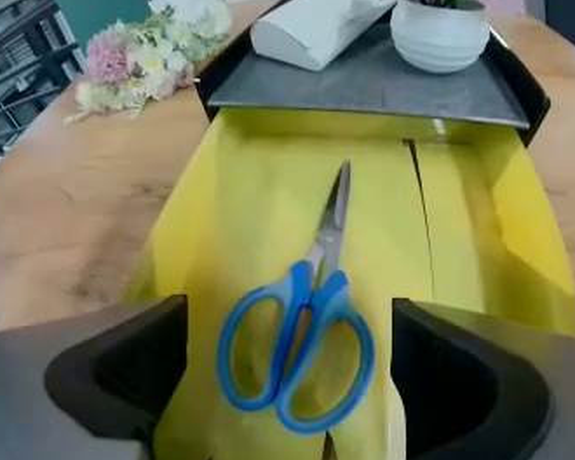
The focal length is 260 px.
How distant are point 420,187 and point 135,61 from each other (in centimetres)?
32.5

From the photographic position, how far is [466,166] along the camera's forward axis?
160 mm

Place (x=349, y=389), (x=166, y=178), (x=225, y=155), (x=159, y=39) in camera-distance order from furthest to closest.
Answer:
(x=159, y=39), (x=166, y=178), (x=225, y=155), (x=349, y=389)

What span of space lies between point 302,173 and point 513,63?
157 millimetres

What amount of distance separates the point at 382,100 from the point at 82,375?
0.16 metres

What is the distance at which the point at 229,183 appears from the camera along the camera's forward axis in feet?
0.60

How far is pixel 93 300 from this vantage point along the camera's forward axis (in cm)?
15.8

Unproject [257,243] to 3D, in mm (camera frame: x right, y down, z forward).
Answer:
(-18, 8, 161)

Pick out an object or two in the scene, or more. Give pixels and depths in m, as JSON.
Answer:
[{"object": "open yellow box", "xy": [478, 234], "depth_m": 0.139}]

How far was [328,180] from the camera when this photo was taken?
17.4 cm

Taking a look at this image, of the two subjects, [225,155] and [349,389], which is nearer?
[349,389]

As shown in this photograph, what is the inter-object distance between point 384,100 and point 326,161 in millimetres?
64

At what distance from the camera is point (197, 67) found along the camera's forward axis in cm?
28.8

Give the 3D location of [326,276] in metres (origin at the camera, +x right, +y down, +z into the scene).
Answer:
(0.021, 0.025, 0.141)

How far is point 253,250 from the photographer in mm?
159

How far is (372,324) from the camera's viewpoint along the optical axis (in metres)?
0.13

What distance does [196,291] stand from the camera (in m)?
0.15

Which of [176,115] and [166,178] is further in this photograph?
[176,115]
